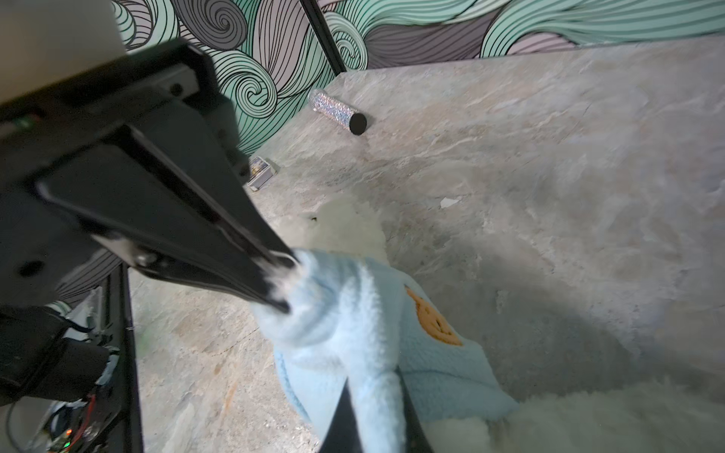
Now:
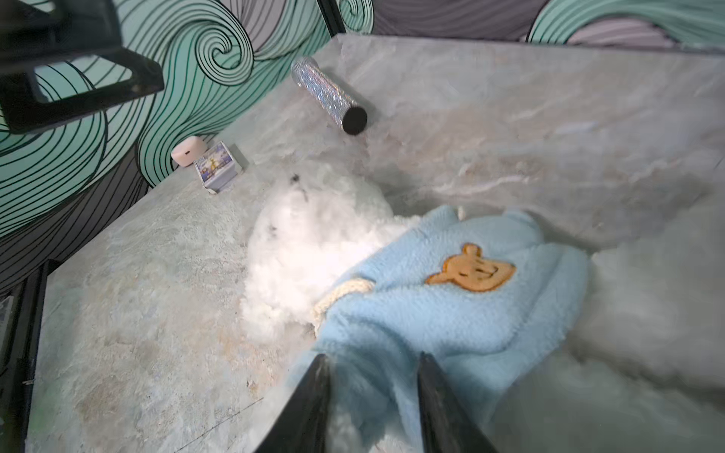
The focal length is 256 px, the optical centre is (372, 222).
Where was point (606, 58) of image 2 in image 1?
[528, 59]
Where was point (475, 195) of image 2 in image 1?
[442, 153]
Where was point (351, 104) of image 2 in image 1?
[354, 112]
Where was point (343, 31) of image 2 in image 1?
[345, 70]
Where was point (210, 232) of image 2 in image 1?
hidden
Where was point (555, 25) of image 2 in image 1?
[496, 45]
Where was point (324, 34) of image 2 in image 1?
[329, 74]
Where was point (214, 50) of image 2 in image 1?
[249, 92]
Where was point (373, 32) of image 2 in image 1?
[367, 67]
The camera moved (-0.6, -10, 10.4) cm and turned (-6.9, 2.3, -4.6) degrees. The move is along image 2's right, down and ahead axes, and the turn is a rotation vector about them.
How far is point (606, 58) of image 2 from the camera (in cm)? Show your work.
Same point in image 1: (528, 59)
Lens distortion: small, but non-square pixels can throw off triangulation
Depth by eye: about 28.0 cm
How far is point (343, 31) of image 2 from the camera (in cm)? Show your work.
Same point in image 1: (345, 70)
Lens distortion: small, but non-square pixels can throw off triangulation
Depth by eye: about 61.1 cm
